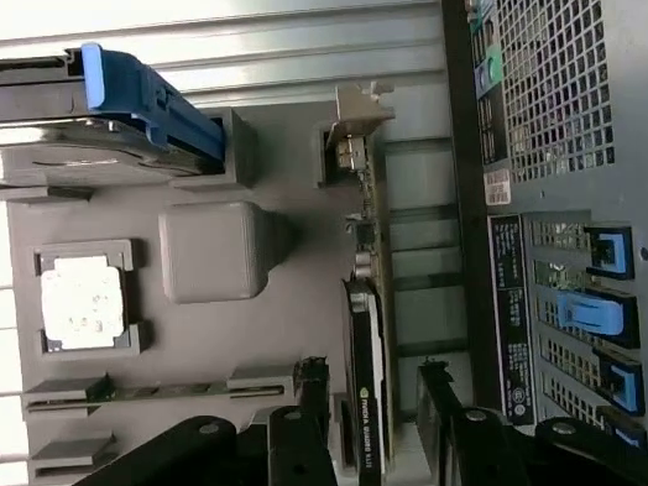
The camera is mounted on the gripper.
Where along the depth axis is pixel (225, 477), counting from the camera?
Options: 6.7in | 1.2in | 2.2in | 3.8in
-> 3.8in
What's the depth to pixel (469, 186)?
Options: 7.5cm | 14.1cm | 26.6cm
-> 26.6cm
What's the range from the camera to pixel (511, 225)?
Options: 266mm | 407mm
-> 266mm
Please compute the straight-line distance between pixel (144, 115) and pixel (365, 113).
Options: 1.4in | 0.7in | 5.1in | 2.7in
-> 2.7in
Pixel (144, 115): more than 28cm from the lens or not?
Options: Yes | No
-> No
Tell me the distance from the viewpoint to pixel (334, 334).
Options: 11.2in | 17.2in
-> 11.2in
